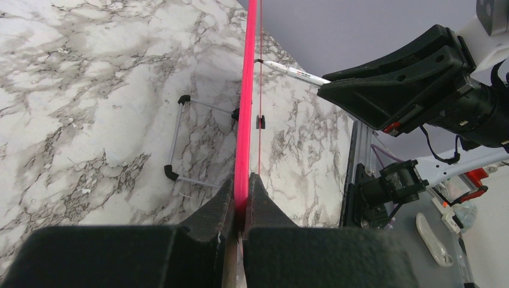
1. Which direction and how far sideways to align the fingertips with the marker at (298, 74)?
Right 5.3 centimetres
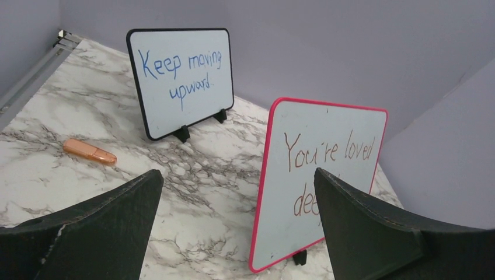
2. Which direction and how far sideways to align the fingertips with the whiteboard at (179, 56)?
Left 13.7 centimetres
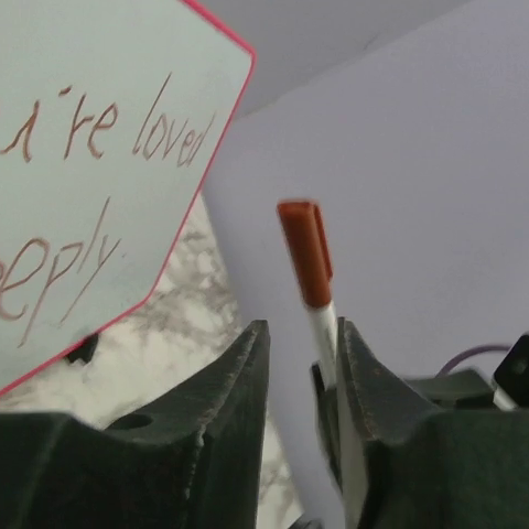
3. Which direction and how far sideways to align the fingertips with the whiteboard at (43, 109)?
Left 12.9 centimetres
